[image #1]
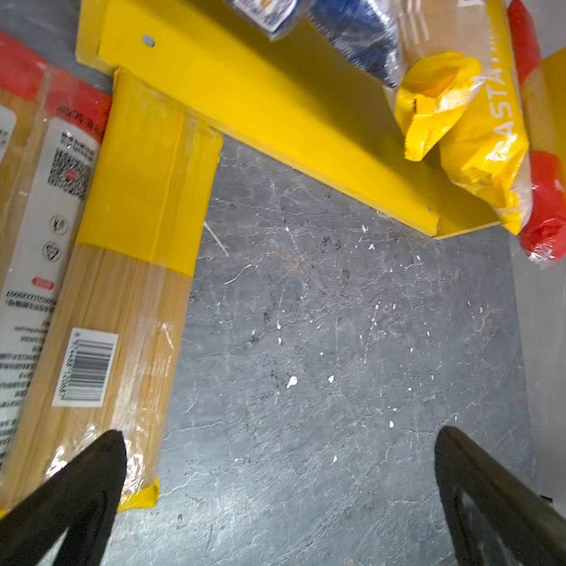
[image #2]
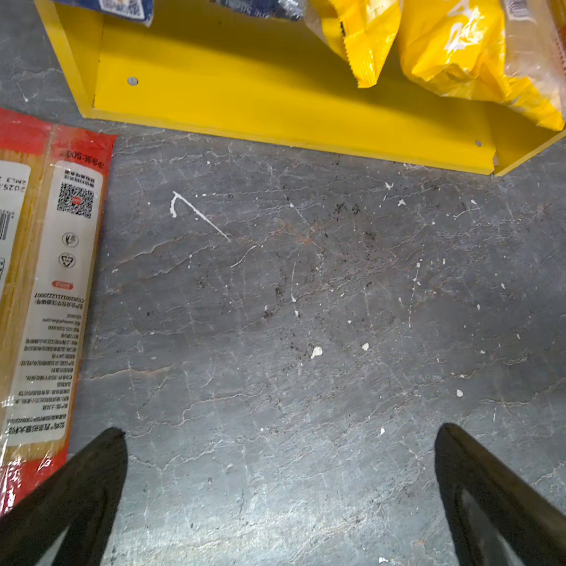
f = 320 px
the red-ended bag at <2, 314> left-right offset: 185 mm to the left
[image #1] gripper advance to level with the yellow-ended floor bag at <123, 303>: 108 mm
